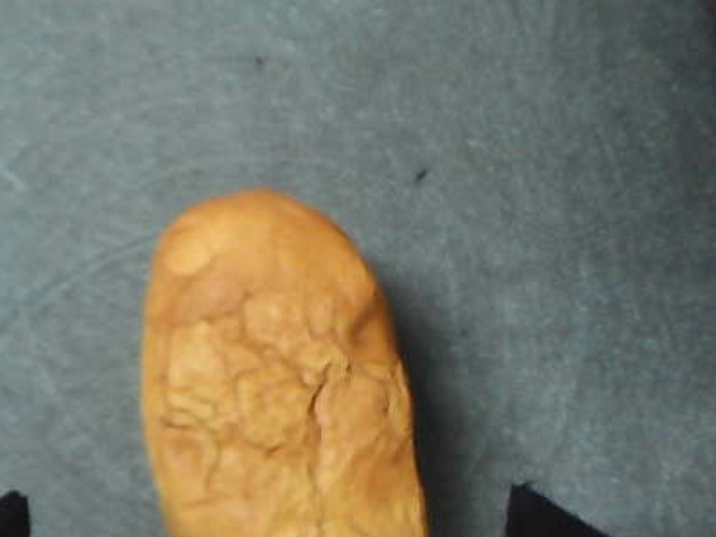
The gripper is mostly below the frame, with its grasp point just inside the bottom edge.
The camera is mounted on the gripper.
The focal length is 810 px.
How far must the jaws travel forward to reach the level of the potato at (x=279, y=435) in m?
0.023 meters ahead.
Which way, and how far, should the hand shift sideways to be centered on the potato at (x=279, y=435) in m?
My estimate is 0.001 meters to the right.
